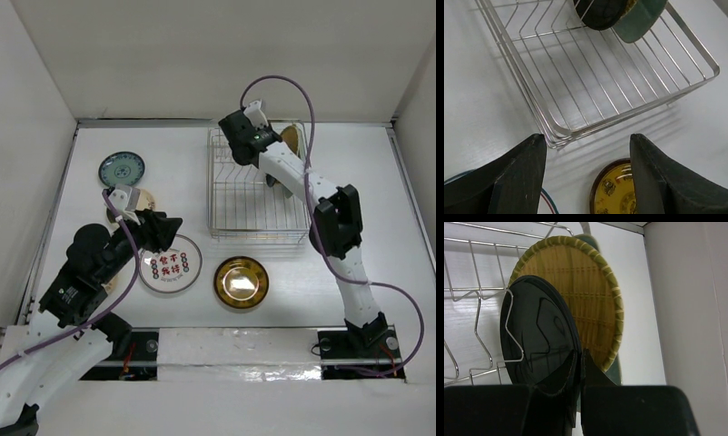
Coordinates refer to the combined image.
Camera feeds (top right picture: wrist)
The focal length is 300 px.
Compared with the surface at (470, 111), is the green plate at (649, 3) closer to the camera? No.
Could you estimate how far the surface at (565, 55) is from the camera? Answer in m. Its depth is about 0.538 m.
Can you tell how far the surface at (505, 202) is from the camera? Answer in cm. 8.8 cm or so.
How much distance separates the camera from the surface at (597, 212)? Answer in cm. The camera is 40.6 cm from the surface at (597, 212).
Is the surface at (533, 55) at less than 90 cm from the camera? Yes.
